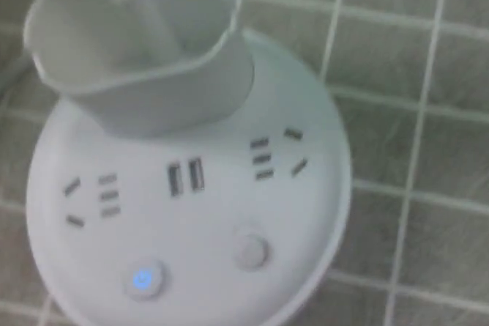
> Judging by the image, how wide do you think the blue-lit power button near (143, 278) is?
1.6 centimetres wide.
